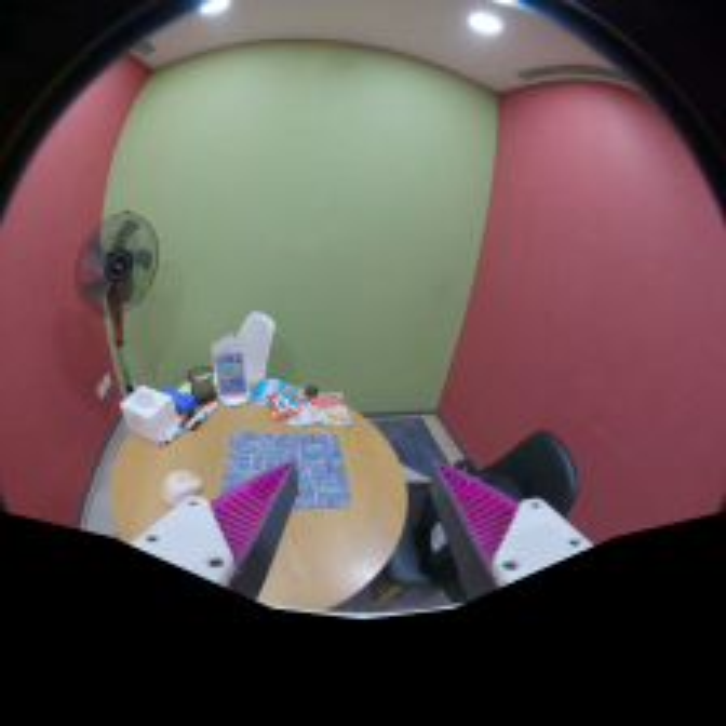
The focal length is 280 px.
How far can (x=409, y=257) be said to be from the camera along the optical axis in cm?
157.5

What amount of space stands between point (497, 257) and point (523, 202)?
0.40 m

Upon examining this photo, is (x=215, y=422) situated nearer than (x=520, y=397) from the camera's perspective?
Yes

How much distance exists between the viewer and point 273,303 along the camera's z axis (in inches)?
59.57

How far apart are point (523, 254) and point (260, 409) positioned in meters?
1.48

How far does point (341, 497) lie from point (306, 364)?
1.23 metres

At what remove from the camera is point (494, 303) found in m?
1.56

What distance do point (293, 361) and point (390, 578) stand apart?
1338 mm

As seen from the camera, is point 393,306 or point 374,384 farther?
point 374,384

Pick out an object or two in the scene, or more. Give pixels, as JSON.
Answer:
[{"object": "blue patterned mat", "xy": [267, 468]}]

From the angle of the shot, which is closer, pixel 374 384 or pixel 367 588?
pixel 367 588

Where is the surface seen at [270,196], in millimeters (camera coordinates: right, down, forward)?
(-478, -854, 1223)

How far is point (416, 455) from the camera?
70.87 inches

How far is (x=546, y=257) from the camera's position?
1140mm

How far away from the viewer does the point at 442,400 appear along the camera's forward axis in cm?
212.4

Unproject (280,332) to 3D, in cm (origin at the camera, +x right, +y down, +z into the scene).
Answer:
(-48.5, -17.4, 160.4)

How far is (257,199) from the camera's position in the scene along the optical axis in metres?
1.21

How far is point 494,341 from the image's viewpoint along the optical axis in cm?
157.6
